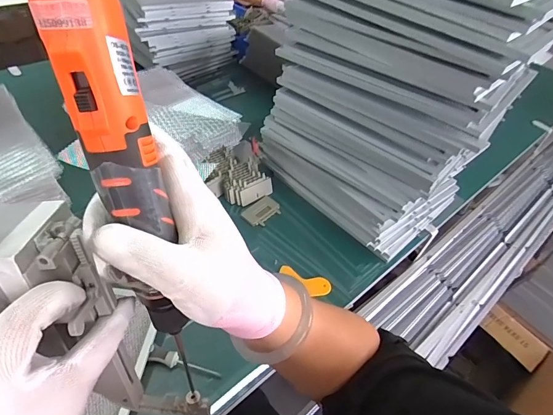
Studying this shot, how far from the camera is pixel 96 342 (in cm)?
22.6

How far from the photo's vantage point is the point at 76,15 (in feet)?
0.463

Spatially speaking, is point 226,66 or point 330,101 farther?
point 226,66

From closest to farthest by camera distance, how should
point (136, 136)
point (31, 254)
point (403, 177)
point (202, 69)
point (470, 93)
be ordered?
point (136, 136) < point (31, 254) < point (470, 93) < point (403, 177) < point (202, 69)

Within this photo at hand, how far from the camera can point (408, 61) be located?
515 mm

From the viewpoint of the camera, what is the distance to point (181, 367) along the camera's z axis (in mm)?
555

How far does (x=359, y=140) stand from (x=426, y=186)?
0.138 metres

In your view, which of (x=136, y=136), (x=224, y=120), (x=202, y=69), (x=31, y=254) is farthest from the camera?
(x=202, y=69)

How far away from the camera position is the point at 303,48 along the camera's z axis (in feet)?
2.053

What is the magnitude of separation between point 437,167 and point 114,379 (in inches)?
20.28

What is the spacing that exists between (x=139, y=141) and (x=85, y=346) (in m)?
0.138

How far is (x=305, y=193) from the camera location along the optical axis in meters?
0.809

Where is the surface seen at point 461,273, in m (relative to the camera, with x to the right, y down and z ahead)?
(0.442, 0.159, 0.881)

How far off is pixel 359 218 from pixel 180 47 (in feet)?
2.503

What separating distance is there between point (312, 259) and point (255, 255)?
253 millimetres

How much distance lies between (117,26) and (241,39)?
1.141m

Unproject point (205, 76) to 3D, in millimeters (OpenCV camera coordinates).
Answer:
(-235, -435, 1199)

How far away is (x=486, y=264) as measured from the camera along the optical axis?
0.912 meters

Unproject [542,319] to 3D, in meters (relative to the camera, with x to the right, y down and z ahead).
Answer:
(1.001, 0.424, 1.396)

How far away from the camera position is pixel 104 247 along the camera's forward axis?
18.3 centimetres

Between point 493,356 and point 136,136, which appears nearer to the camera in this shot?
point 136,136

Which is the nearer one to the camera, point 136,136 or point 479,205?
point 136,136

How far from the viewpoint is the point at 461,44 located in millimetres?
437
